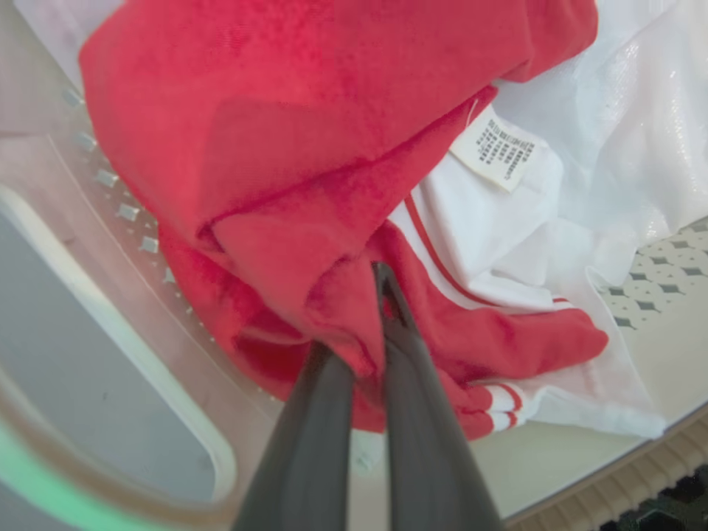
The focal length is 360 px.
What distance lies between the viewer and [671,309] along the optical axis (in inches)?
5.40

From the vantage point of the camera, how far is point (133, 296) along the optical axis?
10.0 centimetres

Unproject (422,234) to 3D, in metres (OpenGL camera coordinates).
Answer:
(0.026, 0.012, -0.133)

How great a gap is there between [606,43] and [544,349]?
0.508 feet

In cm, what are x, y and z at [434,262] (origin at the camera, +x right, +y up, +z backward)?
(3.1, 0.2, -13.5)

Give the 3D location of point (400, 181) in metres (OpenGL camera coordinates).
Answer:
(0.016, 0.029, -0.122)

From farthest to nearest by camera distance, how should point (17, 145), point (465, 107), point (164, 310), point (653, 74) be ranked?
point (653, 74) > point (465, 107) > point (164, 310) > point (17, 145)

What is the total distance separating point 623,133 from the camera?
0.559 feet

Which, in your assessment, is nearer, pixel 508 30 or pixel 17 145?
pixel 17 145

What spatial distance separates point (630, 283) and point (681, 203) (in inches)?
2.11

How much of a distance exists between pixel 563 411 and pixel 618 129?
0.14 metres

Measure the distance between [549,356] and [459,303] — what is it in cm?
3.7

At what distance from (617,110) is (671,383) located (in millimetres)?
131

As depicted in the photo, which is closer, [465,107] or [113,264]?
[113,264]

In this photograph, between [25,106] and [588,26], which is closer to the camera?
[25,106]

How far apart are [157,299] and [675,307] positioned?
0.620 ft

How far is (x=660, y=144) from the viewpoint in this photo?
0.17 metres

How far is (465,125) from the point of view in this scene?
5.09 inches

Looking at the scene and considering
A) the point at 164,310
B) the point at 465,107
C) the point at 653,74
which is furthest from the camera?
the point at 653,74

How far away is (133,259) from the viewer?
0.10 metres

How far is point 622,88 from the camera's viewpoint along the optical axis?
167 mm

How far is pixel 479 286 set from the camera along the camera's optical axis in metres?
0.13

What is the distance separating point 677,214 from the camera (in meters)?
0.17
